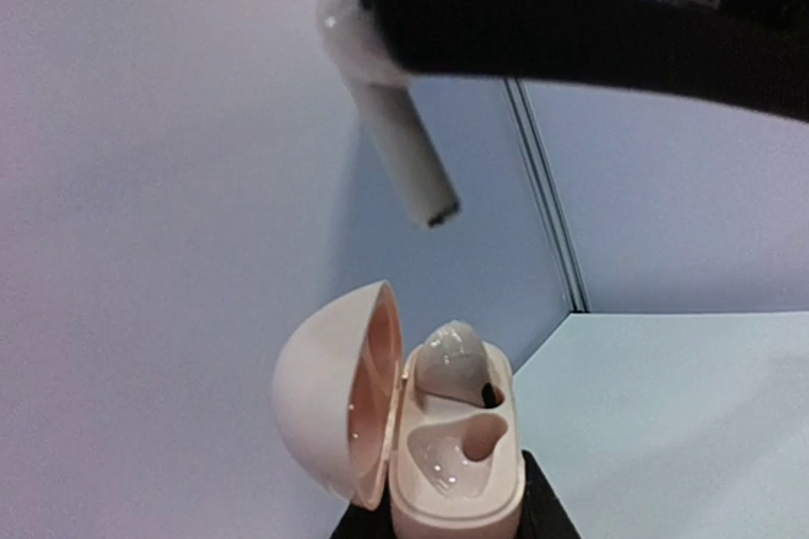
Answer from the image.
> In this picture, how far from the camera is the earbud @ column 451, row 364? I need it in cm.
Looks like 8.4 cm.
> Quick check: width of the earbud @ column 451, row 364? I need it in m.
roughly 0.013 m
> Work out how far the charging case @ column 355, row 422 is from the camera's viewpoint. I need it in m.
Its depth is about 0.068 m.
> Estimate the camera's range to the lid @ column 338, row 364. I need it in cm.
Roughly 6.9 cm.
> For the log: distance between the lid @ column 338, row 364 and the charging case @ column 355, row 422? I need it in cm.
Approximately 0.9 cm.
